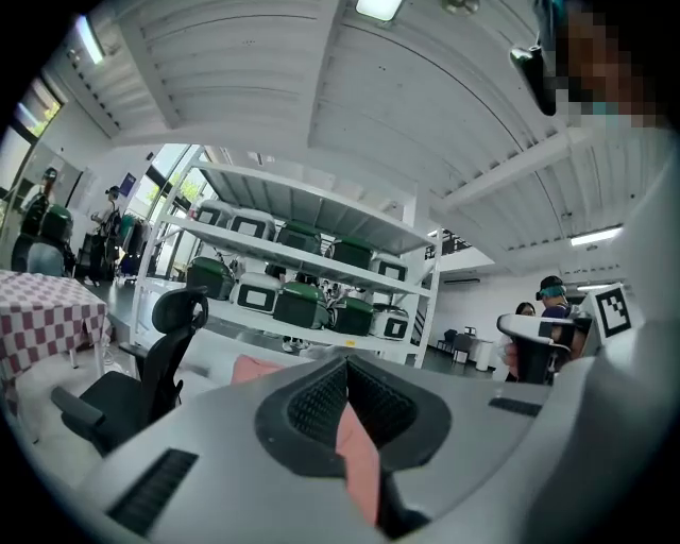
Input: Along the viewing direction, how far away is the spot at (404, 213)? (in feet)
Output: 6.1 ft
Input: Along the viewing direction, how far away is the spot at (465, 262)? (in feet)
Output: 9.7 ft
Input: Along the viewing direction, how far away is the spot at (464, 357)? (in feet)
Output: 9.3 ft
